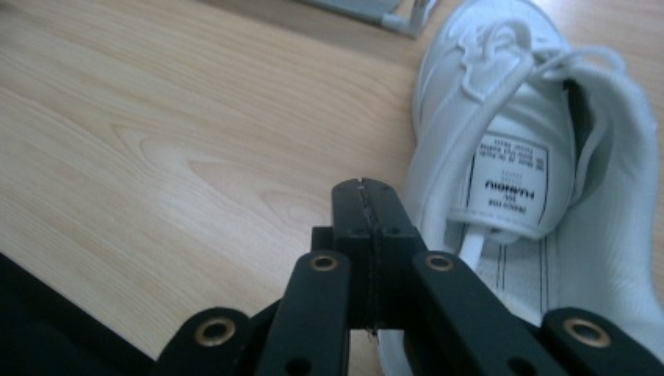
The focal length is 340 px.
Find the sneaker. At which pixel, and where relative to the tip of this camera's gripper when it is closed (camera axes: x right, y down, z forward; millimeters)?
(531,118), offset (92, -41, 57)

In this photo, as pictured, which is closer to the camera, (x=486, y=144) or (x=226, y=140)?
(x=486, y=144)

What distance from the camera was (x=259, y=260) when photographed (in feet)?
0.637

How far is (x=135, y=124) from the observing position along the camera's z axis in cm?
24.8

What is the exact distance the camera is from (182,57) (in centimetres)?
28.7

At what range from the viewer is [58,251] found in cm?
19.6

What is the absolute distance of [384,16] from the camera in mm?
304

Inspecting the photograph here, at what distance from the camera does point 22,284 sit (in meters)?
0.187

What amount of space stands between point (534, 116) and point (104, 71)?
0.315 meters

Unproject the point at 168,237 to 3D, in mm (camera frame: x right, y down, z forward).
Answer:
(-96, 30, 201)

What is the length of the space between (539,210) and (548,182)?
0.015m

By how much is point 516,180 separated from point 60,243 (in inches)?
10.00

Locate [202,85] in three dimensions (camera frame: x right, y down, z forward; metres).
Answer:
(-0.102, -0.081, 0.269)

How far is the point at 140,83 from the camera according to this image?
0.887 ft

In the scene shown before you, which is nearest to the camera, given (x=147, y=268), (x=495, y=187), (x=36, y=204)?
(x=495, y=187)

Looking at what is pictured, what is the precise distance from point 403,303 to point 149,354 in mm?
151

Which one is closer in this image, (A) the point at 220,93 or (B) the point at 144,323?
(B) the point at 144,323

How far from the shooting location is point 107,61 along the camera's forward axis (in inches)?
11.21
